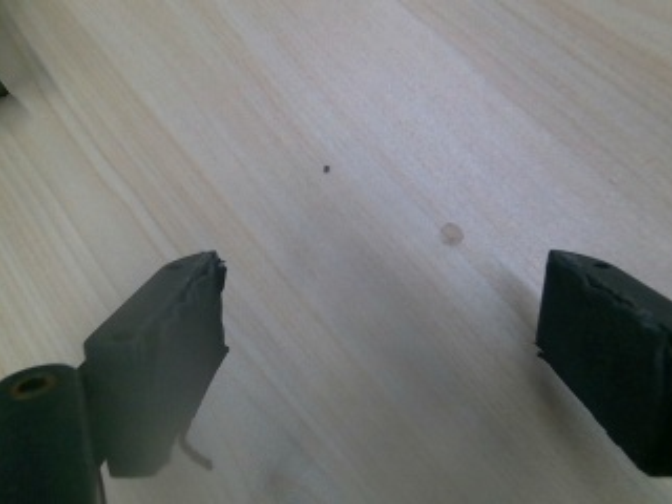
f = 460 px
Measure the spot at pixel (261, 295) to the spot at pixel (395, 463), straight line. Give it in inches. Answer in a sentence. A straight line from the spot at pixel (261, 295) to the spot at pixel (395, 463) would be 2.4 inches long.
Measure the spot at pixel (637, 181) to the spot at pixel (538, 429), straight line. Give it in inches. Answer in a sentence. A straight line from the spot at pixel (637, 181) to the spot at pixel (538, 429) would be 2.7 inches long.
Measure the spot at pixel (530, 458) to the spot at pixel (593, 362), straight line. Give it in inches. Answer in a sentence. A straight line from the spot at pixel (530, 458) to the spot at pixel (593, 362) would be 1.9 inches long.
Could you estimate how far the spot at pixel (70, 326) is from the camera in inches? Answer in a sentence. The camera's distance to the spot at pixel (70, 326) comes out to 5.9 inches.
Camera-to-spot at pixel (538, 429) range in inches? Answer in a sentence. The spot at pixel (538, 429) has a depth from the camera of 4.5 inches.
Work out how far the spot at pixel (261, 295) is from the camera's viewpoint. Give it in inches. Answer in a sentence. Looking through the camera, the spot at pixel (261, 295) is about 5.4 inches away.
Say the depth of the spot at pixel (593, 362). Give it in inches. Answer in a sentence. The camera depth at the spot at pixel (593, 362) is 3.1 inches.
How far into the scene is the spot at pixel (395, 463), counting from the camera in inches? Answer in a sentence. The z-distance from the camera to the spot at pixel (395, 463) is 4.7 inches.
